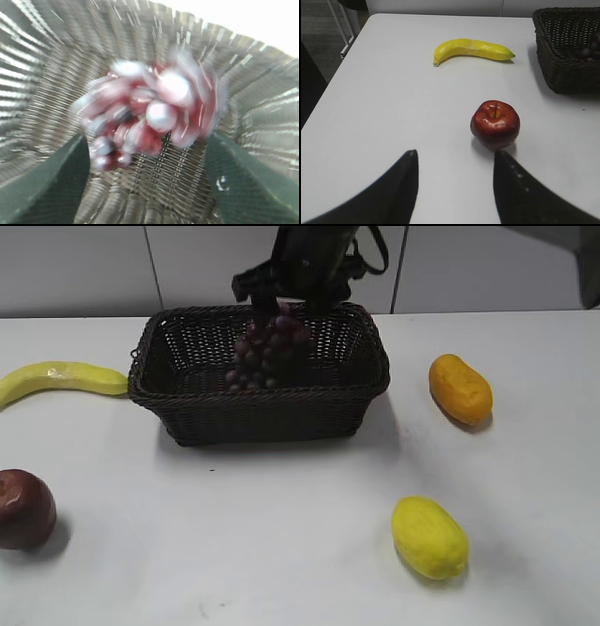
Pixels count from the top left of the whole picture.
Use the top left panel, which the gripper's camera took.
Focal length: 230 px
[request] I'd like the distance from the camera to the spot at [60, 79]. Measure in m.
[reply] That's 0.277 m.
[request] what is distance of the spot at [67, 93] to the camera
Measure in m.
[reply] It's roughly 0.274 m from the lens.
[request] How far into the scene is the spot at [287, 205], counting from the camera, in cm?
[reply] Approximately 6.0 cm.
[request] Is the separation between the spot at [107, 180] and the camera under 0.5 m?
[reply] Yes
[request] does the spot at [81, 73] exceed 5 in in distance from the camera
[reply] Yes
